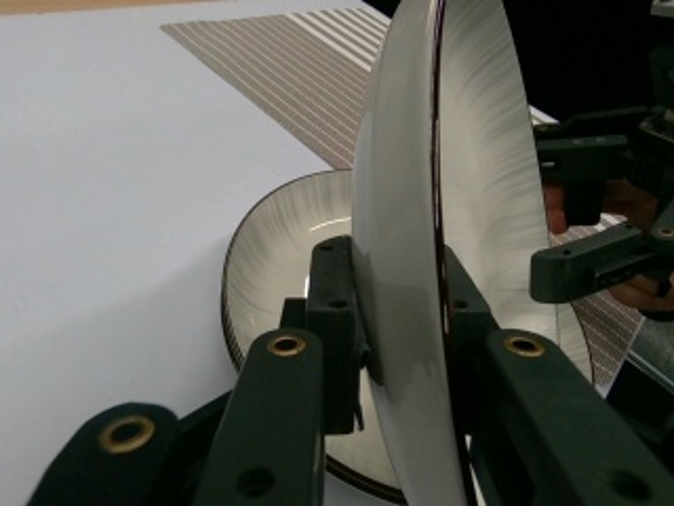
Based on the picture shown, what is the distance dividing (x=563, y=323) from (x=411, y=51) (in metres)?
0.20

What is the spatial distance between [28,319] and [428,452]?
0.20 metres

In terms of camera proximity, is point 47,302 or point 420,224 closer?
point 420,224

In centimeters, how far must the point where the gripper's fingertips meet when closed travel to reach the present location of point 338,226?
15.7

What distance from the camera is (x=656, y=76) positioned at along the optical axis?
0.640 ft

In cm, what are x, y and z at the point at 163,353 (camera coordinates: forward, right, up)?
(20.7, -7.9, -4.5)

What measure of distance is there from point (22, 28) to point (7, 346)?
0.954ft

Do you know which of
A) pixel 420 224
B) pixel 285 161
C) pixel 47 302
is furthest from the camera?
pixel 285 161

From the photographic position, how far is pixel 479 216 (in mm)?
213

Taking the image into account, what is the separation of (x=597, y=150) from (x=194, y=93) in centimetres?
28.3

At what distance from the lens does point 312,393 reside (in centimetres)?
6.2

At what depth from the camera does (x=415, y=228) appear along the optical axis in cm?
7.2

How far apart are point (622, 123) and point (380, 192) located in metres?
0.20

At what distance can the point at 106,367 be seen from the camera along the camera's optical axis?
0.20 m

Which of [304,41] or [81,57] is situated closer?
[81,57]

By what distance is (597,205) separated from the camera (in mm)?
227

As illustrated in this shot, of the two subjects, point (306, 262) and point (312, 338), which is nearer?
point (312, 338)

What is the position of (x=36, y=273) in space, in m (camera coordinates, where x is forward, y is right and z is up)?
(0.216, -0.144, -0.010)

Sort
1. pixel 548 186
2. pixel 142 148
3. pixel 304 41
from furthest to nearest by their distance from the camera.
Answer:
pixel 304 41, pixel 142 148, pixel 548 186

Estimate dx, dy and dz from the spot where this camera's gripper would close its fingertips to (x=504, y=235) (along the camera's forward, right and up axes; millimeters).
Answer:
(100, 69, 16)

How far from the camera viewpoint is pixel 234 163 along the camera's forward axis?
12.28 inches

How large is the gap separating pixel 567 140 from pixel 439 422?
7.72 inches

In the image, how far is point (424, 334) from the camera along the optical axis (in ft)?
0.23

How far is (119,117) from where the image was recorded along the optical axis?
0.31 meters

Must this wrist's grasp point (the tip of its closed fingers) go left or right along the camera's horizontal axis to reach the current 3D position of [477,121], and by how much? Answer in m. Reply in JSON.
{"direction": "right", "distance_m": 0.051}

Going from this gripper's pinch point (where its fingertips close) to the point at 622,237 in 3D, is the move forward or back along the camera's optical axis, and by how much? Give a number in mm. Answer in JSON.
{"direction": "forward", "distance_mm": 61}

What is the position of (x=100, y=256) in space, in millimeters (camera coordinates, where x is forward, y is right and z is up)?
(232, -121, -2)
